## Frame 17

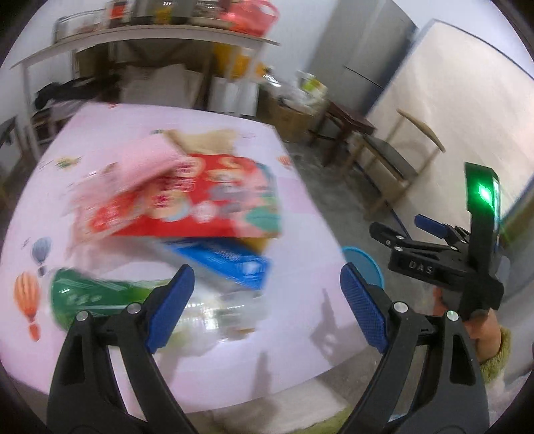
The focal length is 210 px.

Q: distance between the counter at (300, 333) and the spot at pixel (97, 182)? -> 358 millimetres
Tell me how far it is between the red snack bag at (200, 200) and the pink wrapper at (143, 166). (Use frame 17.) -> 78 millimetres
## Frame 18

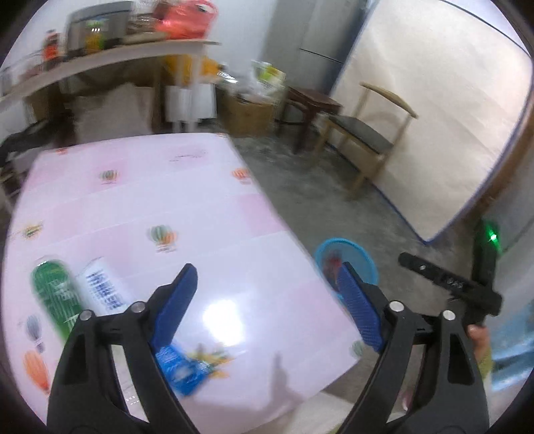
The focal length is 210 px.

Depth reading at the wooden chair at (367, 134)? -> 1077 millimetres
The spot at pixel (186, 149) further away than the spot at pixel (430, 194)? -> no
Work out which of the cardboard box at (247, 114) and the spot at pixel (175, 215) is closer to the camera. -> the spot at pixel (175, 215)
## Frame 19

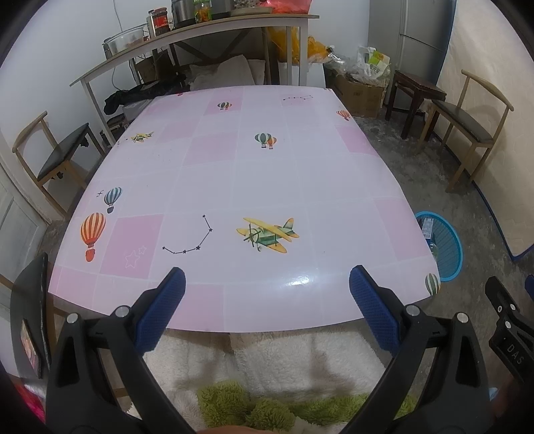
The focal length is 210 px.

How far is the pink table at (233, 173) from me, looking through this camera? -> 300 millimetres
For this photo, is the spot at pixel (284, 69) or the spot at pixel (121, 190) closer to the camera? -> the spot at pixel (121, 190)
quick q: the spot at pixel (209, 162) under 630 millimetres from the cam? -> yes
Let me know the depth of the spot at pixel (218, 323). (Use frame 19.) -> 175 millimetres
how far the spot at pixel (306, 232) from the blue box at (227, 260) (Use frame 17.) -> 164 millimetres
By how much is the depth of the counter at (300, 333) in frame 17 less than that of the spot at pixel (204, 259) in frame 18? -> 56 millimetres
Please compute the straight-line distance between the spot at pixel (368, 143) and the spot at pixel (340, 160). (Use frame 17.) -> 572 millimetres
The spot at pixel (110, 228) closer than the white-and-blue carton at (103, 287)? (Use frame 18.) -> no
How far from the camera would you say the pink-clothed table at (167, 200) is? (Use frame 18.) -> 334 millimetres
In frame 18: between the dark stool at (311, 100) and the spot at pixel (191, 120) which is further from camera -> the dark stool at (311, 100)
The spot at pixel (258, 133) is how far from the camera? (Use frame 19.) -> 365 millimetres
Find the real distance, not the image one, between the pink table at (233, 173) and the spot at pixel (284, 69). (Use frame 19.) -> 1477 millimetres
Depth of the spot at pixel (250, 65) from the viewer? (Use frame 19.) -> 1114 millimetres
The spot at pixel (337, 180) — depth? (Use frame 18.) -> 1387 millimetres
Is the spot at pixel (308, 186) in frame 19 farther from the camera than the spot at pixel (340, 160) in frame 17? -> no
